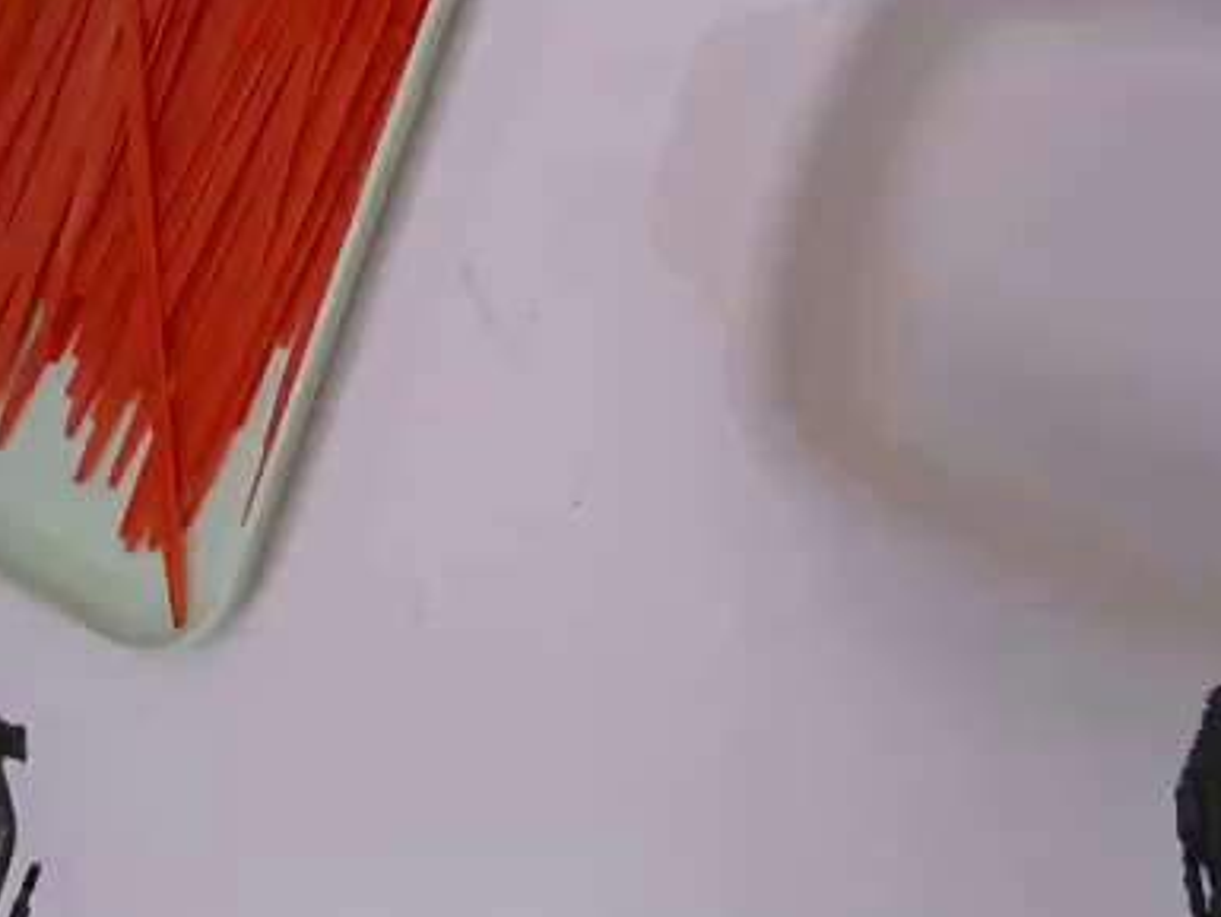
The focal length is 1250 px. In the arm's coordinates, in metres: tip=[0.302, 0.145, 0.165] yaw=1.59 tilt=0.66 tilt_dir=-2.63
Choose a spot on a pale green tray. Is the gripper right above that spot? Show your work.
Pale green tray: at (11, 506)
Spot straight below the gripper: (921, 564)
Gap right in the picture ≈ -0.264 m
Gap up in the picture ≈ 0.013 m
Picture right, in the arm's axes = (cos(yaw), sin(yaw)) = (cos(1.59), sin(1.59)) = (-0.019, 1.000)
Picture up, in the arm's axes = (-sin(yaw), cos(yaw)) = (-1.000, -0.019)
Move = gap right · picture right + gap up · picture up = -0.264 · (-0.019, 1.000) + 0.013 · (-1.000, -0.019) = (-0.008, -0.264) m
Goal = tip + move = (0.302, 0.145) + (-0.008, -0.264) = (0.294, -0.119) m
Distance to move = √((-0.008)² + (-0.264)²) = 0.264 m
Lined up (within 0.02 m)? 0.264 ≥ 0.02, so no
